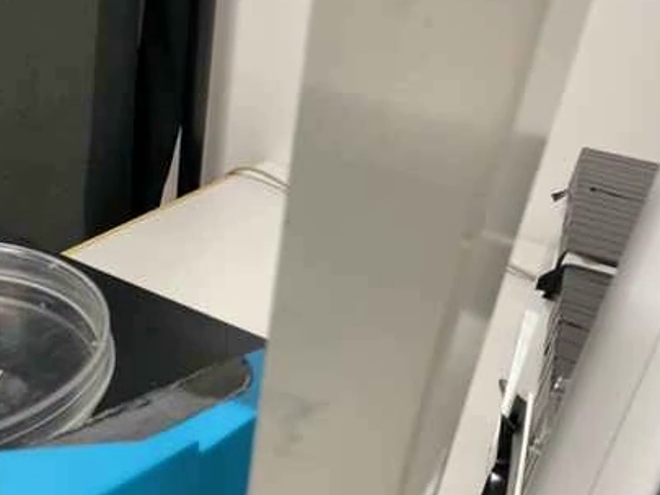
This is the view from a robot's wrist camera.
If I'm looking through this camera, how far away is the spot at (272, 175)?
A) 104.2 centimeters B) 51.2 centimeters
A

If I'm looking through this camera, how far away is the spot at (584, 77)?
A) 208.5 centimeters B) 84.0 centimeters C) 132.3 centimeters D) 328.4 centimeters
B

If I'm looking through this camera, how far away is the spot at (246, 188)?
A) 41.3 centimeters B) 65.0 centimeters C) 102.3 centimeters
C

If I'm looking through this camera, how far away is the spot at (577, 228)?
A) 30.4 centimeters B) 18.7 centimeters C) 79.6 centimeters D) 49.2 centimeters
D

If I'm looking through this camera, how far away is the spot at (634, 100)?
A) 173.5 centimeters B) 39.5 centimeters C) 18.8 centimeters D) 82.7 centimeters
D

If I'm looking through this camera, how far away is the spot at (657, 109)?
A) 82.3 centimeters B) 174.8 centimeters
A

